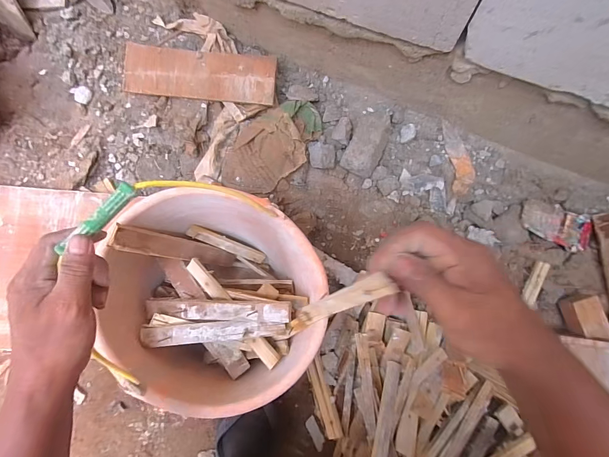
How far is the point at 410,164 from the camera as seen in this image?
650 mm

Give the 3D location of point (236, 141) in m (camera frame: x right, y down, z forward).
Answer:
(-0.142, -0.183, 0.662)

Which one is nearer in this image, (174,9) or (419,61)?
(419,61)

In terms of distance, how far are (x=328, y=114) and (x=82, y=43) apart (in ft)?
1.872

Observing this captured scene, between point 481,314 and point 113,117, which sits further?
point 113,117

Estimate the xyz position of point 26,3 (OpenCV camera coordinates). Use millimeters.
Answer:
(-670, -544, 760)

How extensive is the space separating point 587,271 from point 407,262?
64.7 centimetres

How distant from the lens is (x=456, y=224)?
65.5 centimetres

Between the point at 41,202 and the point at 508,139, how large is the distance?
0.925 metres

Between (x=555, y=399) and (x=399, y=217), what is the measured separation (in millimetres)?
468

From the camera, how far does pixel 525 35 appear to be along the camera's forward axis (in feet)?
1.307

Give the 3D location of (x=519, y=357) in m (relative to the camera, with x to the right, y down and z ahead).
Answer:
(0.144, 0.086, 0.211)

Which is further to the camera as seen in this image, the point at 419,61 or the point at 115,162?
the point at 115,162

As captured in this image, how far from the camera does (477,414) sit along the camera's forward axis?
53.0cm

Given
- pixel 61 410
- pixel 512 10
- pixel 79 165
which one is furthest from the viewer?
pixel 79 165

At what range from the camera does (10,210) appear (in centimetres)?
62.1

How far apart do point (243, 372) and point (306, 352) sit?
11.9 centimetres

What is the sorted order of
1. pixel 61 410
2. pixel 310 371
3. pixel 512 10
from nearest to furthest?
pixel 61 410, pixel 512 10, pixel 310 371

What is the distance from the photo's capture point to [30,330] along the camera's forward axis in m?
0.237

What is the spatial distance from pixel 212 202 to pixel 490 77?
1.578ft

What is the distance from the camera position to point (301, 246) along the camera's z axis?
0.449 metres

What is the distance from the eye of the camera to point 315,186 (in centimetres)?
67.8

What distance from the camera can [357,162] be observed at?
2.063ft
